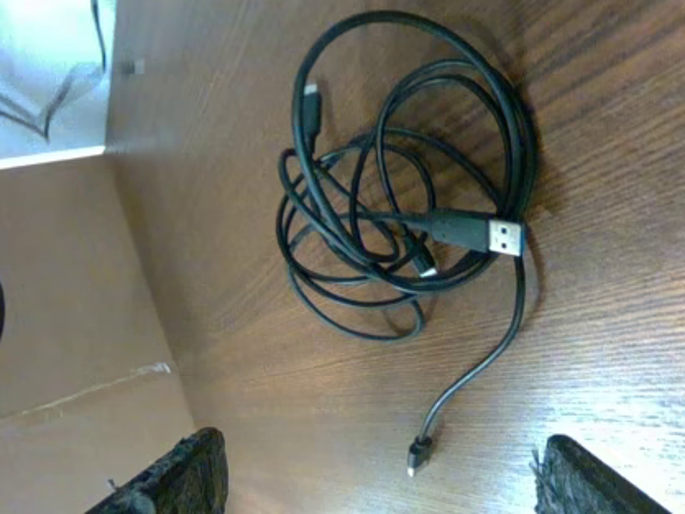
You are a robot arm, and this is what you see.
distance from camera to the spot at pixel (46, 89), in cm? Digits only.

78.3

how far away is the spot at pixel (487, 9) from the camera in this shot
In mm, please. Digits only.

195

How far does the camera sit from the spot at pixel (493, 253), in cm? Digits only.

20.4

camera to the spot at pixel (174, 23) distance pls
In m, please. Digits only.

0.508

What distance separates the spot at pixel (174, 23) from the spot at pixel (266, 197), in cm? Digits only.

21.2

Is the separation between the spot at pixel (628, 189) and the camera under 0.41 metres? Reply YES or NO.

YES

